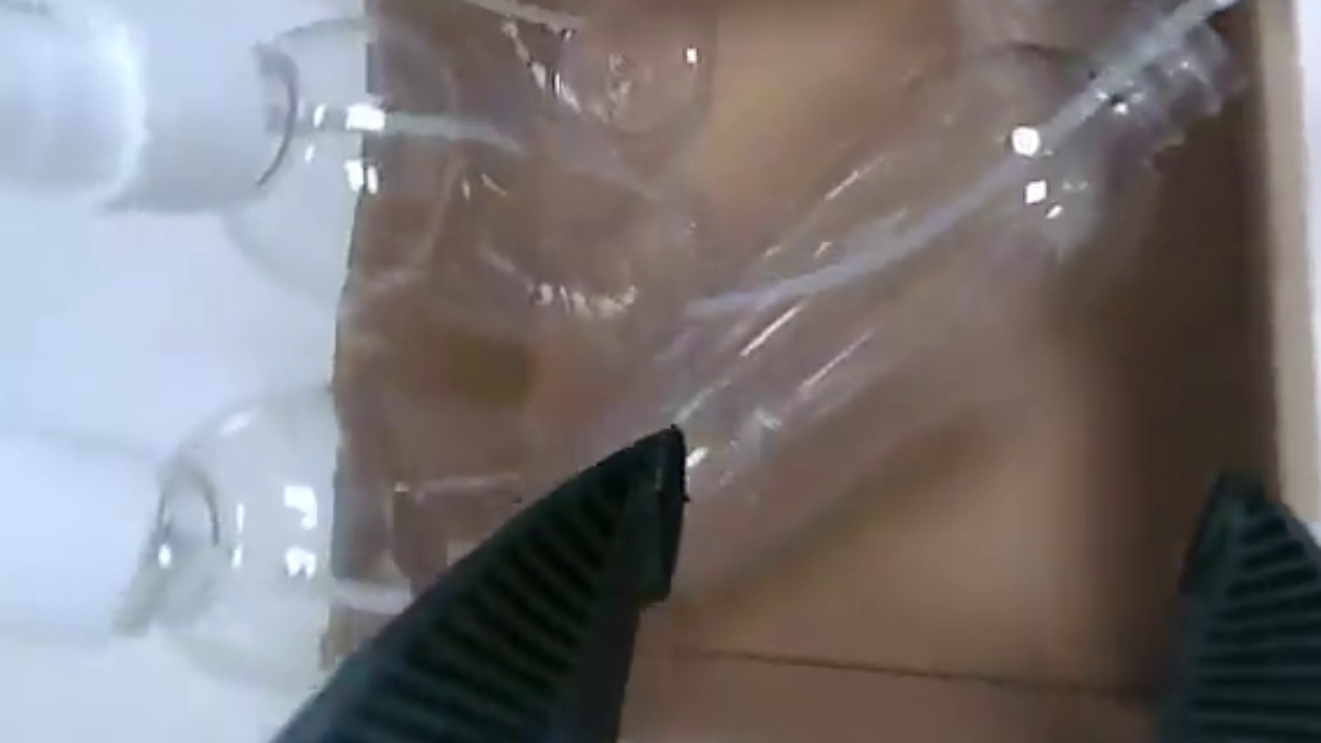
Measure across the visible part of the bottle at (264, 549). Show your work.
Actual size ≈ 7.3 cm
Edge pixels: (264, 397), (264, 683)
Size in pixels = 683 − 397 = 286 px
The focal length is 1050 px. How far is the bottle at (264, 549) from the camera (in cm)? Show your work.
Distance = focal length × actual size ÷ size in pixels = 1050 × 7.3 ÷ 286 = 26.8 cm
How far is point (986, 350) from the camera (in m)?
0.203
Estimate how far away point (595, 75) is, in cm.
24.4
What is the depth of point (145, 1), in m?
0.328
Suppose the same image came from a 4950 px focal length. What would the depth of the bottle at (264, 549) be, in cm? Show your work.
Distance = focal length × actual size ÷ size in pixels = 4950 × 7.3 ÷ 286 = 126.3 cm
